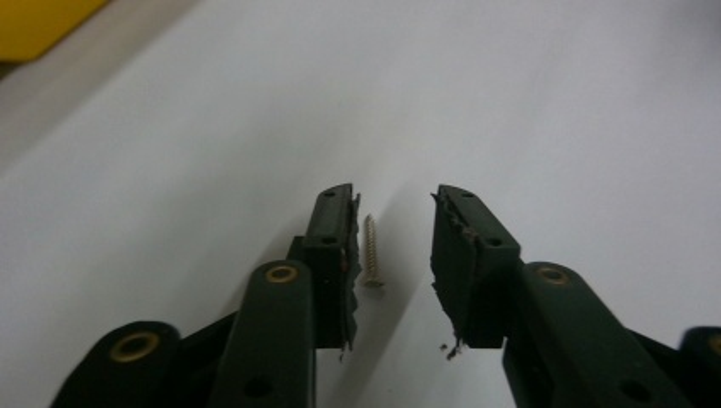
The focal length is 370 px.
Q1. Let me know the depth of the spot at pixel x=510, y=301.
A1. It's 7.2 cm away.

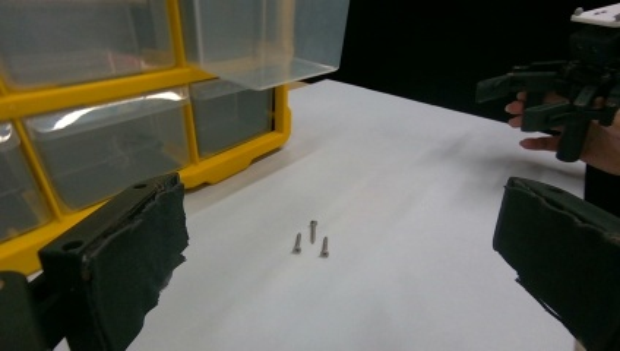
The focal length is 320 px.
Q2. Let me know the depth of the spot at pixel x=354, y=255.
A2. It's 26.2 cm away.

